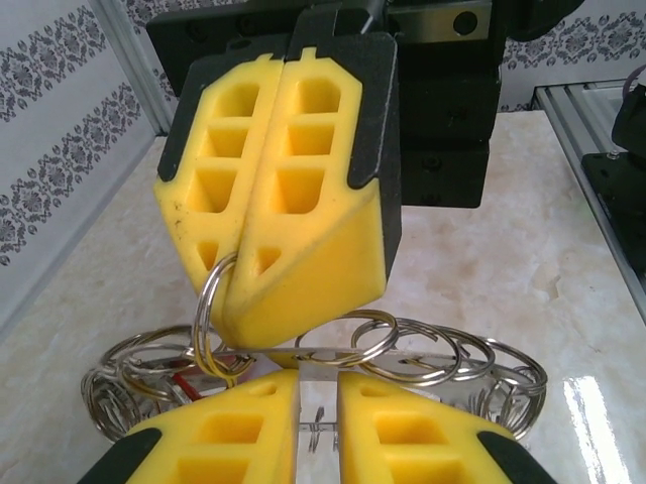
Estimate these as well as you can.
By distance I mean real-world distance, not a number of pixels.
How distant is the point at (x=355, y=207) from the point at (x=123, y=99)?
Answer: ~82.2 cm.
The point at (x=123, y=99) — depth?
Answer: ~75.3 cm.
Assess if the point at (x=19, y=69) is at a larger distance from the camera than the point at (x=355, y=207). (Y/N)
Answer: Y.
Is the camera closer to the point at (x=186, y=418) than to the point at (x=38, y=102)? (Y/N)
Answer: Y.
The point at (x=297, y=147) — depth?
Answer: ~8.7 cm.
